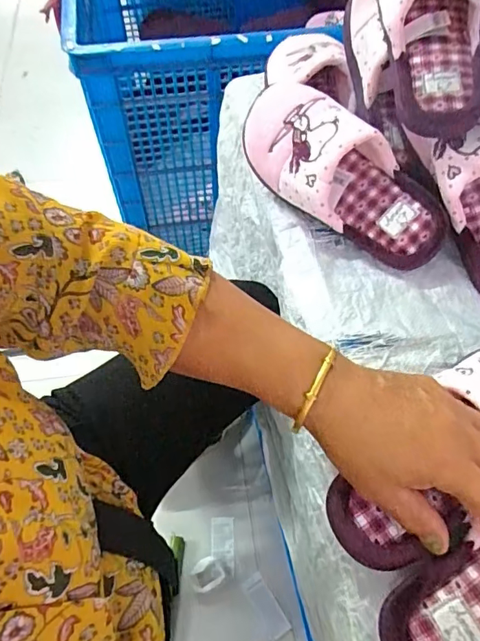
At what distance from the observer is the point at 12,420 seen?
24.6 centimetres

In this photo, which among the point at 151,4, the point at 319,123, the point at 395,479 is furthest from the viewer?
the point at 151,4

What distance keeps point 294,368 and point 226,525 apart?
63.1 centimetres

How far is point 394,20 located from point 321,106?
0.09 metres

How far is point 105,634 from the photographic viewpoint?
0.26 m

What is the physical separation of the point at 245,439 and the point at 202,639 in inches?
12.76

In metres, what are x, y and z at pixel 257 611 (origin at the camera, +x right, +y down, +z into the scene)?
(0.028, 0.468, 0.772)

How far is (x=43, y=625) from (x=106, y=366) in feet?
1.09

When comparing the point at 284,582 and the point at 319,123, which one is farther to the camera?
the point at 284,582

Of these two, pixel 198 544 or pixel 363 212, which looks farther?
pixel 198 544

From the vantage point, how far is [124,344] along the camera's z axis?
31.7cm

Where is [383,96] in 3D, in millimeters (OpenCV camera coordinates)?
(154, -240, 514)

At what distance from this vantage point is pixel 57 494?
0.25 metres

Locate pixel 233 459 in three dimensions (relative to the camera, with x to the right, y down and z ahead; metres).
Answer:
(-0.013, 0.260, 0.898)

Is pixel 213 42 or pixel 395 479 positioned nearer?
pixel 395 479

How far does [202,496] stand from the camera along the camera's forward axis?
2.835 feet

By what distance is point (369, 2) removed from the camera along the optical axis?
1.672 feet

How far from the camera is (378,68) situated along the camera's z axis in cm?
49.3

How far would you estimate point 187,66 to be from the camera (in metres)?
0.72

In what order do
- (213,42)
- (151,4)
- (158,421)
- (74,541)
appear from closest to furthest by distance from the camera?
1. (74,541)
2. (158,421)
3. (213,42)
4. (151,4)

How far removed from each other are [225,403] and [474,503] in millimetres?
315

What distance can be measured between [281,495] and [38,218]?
520 millimetres

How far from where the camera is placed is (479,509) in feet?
0.94
